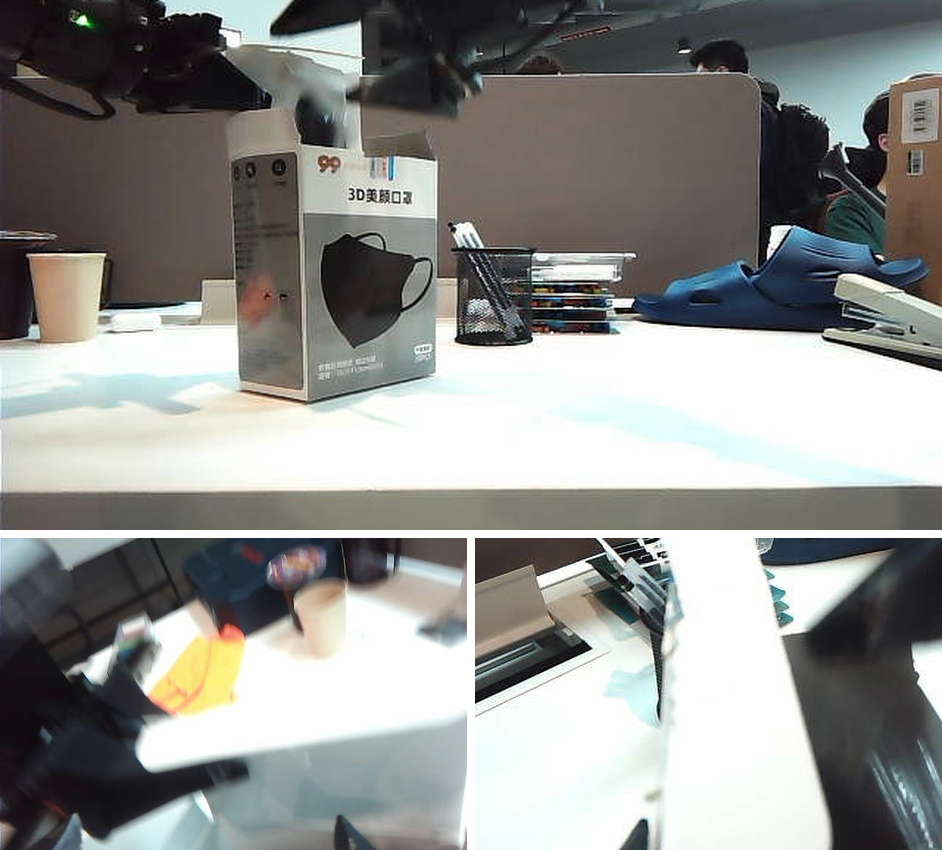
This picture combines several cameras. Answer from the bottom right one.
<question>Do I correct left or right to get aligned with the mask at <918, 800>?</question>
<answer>right</answer>
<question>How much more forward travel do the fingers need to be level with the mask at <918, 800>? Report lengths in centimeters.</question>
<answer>approx. 6 cm</answer>
